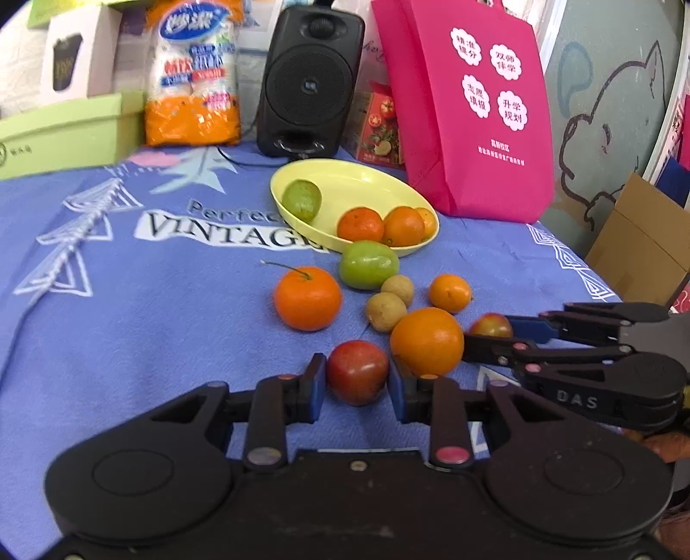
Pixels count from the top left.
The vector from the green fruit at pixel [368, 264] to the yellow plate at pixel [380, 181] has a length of 207 millimeters.
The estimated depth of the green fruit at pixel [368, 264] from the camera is 230 millimeters.
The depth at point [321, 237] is 268 millimeters.
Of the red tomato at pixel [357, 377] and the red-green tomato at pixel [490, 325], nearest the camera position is the red tomato.
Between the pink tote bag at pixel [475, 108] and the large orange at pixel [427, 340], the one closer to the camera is the large orange.
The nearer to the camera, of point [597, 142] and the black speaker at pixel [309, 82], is the black speaker at pixel [309, 82].
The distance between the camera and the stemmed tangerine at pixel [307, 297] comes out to 183 millimeters.
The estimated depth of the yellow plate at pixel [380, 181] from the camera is 399 millimeters.
